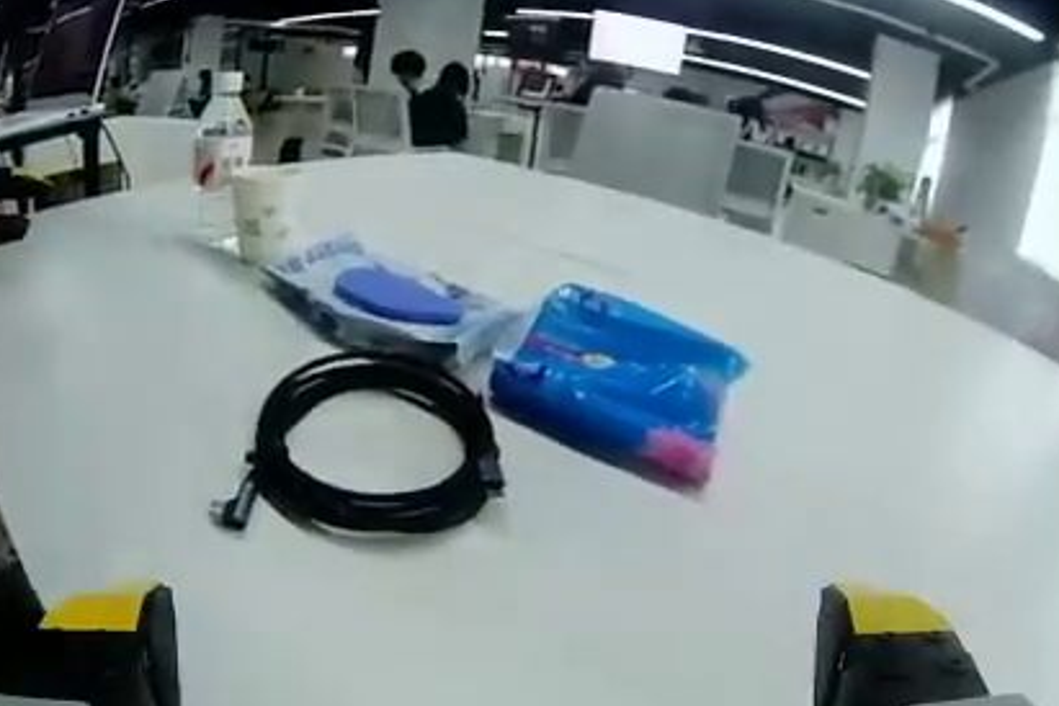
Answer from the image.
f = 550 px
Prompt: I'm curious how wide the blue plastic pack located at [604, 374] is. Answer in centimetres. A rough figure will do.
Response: 12 cm.

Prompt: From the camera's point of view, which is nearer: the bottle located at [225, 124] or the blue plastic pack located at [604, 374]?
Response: The blue plastic pack.

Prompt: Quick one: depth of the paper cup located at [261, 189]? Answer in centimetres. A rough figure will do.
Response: 43 cm.

